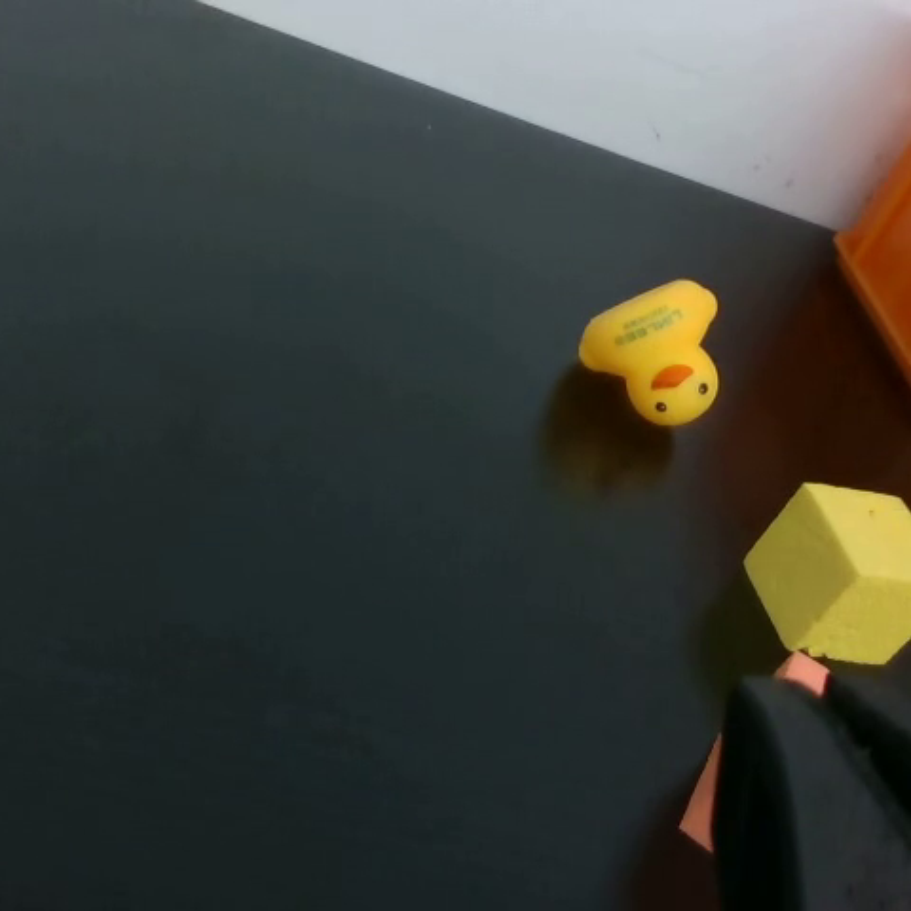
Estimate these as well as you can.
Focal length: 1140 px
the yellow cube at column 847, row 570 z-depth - 31.6 cm.
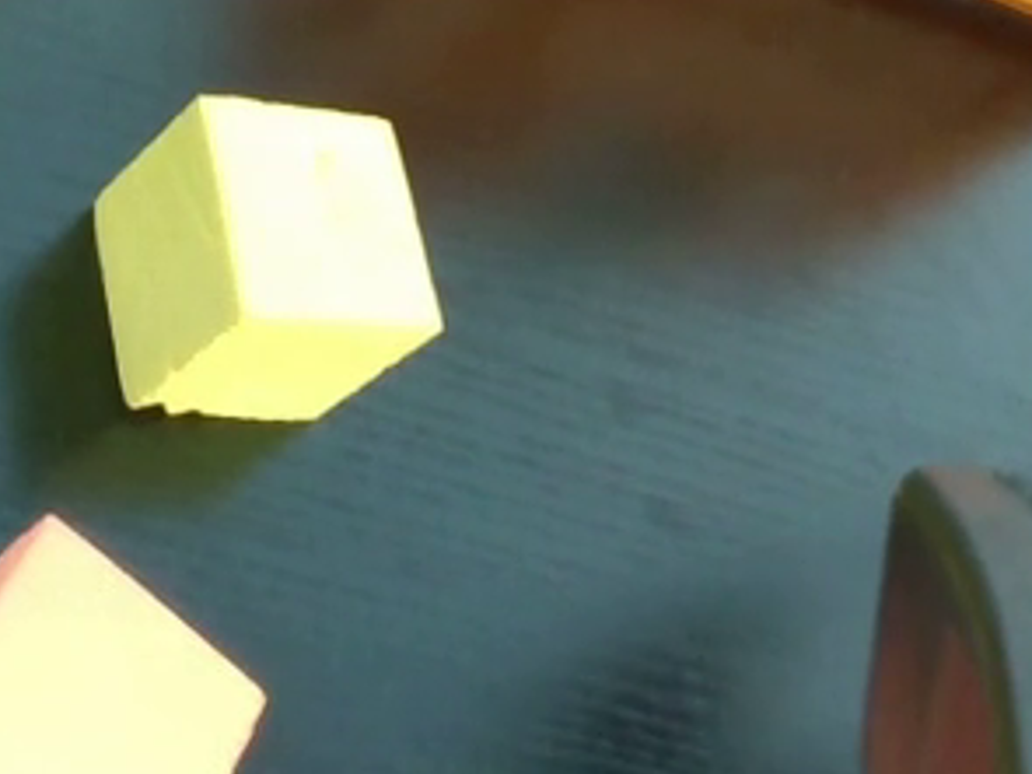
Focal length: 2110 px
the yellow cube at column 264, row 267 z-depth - 30.1 cm.
